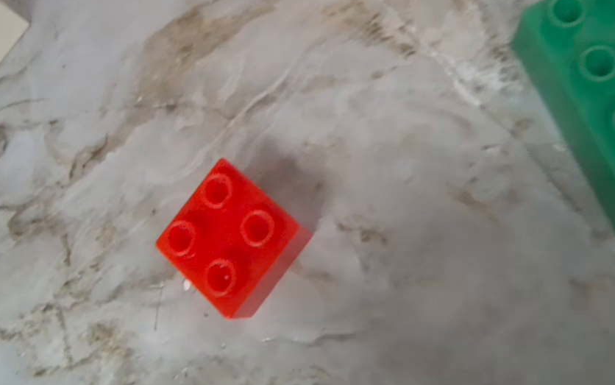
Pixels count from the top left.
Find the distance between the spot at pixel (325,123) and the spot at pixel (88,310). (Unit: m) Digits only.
0.10

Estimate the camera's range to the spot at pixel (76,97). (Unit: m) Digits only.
0.19

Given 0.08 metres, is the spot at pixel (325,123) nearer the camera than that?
No.

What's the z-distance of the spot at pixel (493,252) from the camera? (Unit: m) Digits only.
0.15

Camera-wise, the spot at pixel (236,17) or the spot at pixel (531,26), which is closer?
spot at pixel (531,26)

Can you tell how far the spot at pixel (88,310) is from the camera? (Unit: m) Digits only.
0.17

